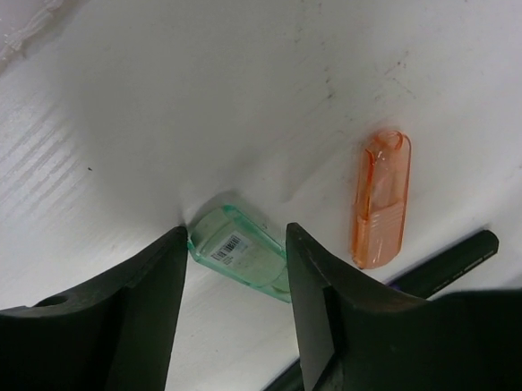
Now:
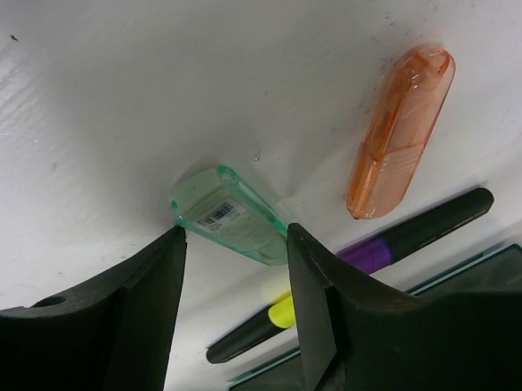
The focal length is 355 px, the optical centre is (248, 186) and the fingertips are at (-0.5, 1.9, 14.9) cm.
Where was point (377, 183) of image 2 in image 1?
[371, 237]
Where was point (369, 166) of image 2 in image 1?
[361, 224]
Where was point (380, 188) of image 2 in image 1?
[375, 241]
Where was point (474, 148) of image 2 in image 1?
[463, 198]
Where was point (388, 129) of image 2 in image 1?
[367, 193]
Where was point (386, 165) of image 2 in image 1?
[375, 221]
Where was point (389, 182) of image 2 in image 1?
[382, 236]
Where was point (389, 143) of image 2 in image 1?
[371, 204]
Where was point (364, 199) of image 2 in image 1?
[364, 251]
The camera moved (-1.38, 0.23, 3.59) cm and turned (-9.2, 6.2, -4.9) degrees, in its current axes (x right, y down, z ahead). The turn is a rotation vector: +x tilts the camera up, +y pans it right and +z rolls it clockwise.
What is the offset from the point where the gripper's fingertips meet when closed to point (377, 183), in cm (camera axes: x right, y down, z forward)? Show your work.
In image 1: (371, 237)
Lens distortion: small
Corrected for the turn = (371, 237) rotated by (9.2, -6.2, 4.9) degrees = (326, 187)
Disparity in x = 326 − 377 = -51 px
Pixels from centre = 326 − 248 = 78 px
Depth = (focal length × move right − pixels from centre × move ahead) ÷ disparity = (355 × (-1.38) − 78 × 3.59) ÷ (-51) = (-489.9 − 280.02) ÷ (-51) = -769.92 ÷ (-51) = 15.1 cm
Right of the camera = (x − centre x) × depth ÷ focal length = (377 − 248) × 15.1 ÷ 355 = 5.5 cm
Down from the camera = (y − centre y) × depth ÷ focal length = (183 − 186) × 15.1 ÷ 355 = -0.1 cm
From the fingertips = (right, down, depth) − fingertips = (5.5, -0.1, 15.1) − (-0.5, 1.9, 14.9) = (6.0, -2.0, 0.2) cm
Between the fingers? no
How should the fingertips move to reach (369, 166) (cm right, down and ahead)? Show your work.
In image 1: (361, 224)
Lens distortion: small
Corrected for the turn = (361, 224) rotated by (9.2, -6.2, 4.9) degrees = (318, 174)
Disparity in x = 318 − 369 = -51 px
Pixels from centre = 318 − 248 = 70 px
Depth = (focal length × move right − pixels from centre × move ahead) ÷ disparity = (355 × (-1.38) − 70 × 3.59) ÷ (-51) = (-489.9 − 251.3) ÷ (-51) = -741.2 ÷ (-51) = 14.5 cm
Right of the camera = (x − centre x) × depth ÷ focal length = (369 − 248) × 14.5 ÷ 355 = 4.9 cm
Down from the camera = (y − centre y) × depth ÷ focal length = (166 − 186) × 14.5 ÷ 355 = -0.8 cm
From the fingertips = (right, down, depth) − fingertips = (4.9, -0.8, 14.5) − (-0.5, 1.9, 14.9) = (5.4, -2.7, -0.4) cm
Between the fingers? no
